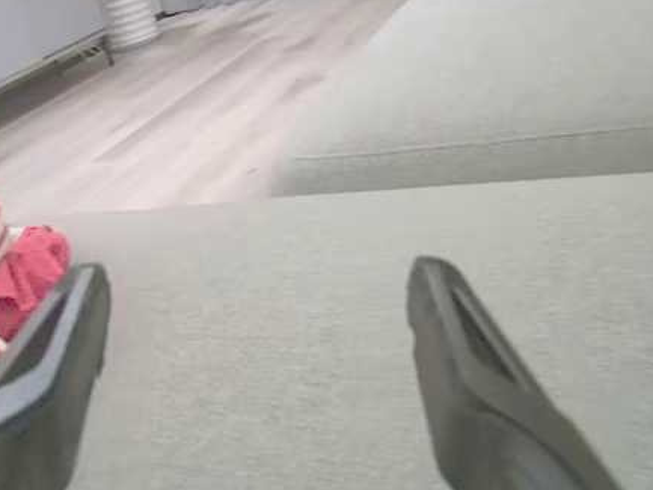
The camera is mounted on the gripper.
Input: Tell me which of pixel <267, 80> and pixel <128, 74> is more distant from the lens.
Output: pixel <128, 74>
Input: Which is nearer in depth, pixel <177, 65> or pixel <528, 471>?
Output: pixel <528, 471>
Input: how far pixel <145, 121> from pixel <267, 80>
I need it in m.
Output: 0.41
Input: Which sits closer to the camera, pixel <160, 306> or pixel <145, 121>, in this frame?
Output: pixel <160, 306>
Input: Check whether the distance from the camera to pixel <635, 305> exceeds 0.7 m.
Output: no
